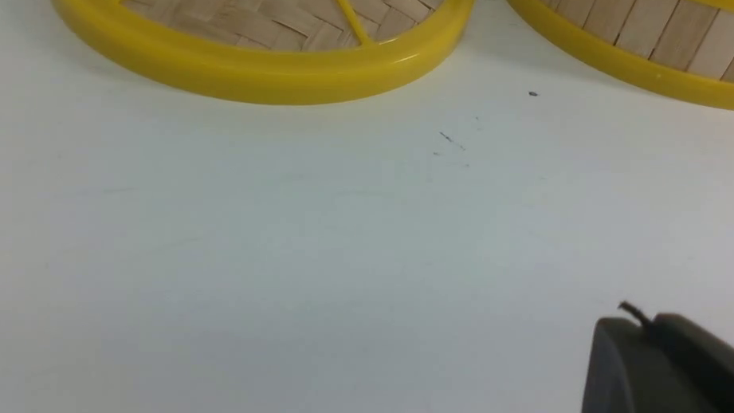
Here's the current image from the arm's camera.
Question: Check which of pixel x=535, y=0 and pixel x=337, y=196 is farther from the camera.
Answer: I'd go with pixel x=535, y=0.

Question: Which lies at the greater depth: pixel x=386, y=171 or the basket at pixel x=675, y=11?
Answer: The basket at pixel x=675, y=11 is the more distant one.

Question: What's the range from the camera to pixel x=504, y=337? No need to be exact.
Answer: Maybe 25 centimetres.

